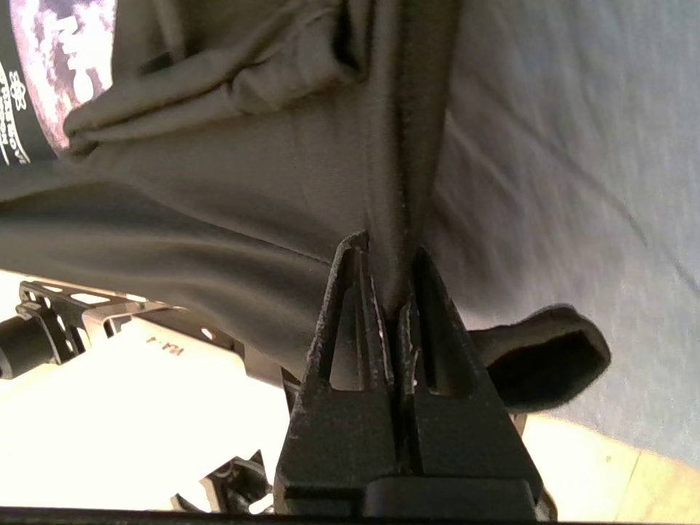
Compute the depth of point (585,251) in camera coordinates.
A) 5.7 inches B) 24.9 inches C) 11.9 inches
A

At what distance from the camera does point (74,489) appear?
A) 15.6 inches B) 31.0 inches
A

Point (162,397) — depth?
A) 17.9 inches B) 28.2 inches
A

Next: point (95,407) or point (657,284), which is closer to the camera?
A) point (657,284) B) point (95,407)
A

